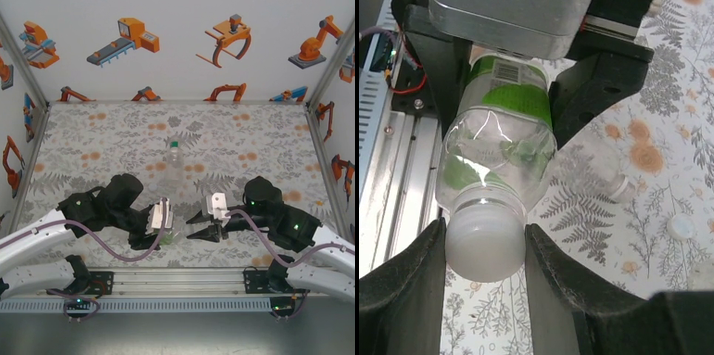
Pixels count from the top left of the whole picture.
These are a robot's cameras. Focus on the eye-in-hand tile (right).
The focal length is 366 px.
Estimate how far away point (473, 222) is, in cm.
14.6
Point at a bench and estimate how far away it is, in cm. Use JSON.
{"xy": [712, 130], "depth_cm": 51.5}
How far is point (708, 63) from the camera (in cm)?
57.3
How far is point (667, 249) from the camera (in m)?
0.429
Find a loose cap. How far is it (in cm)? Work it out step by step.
Position in the image: (677, 227)
Edges: (667, 227), (693, 227)
Size in pixels = 693 - 667 = 26 px
Physical size ≈ 3.1 cm
Distance = focal length × physical size / size in pixels = 366 × 3.1 / 26 = 43.6 cm
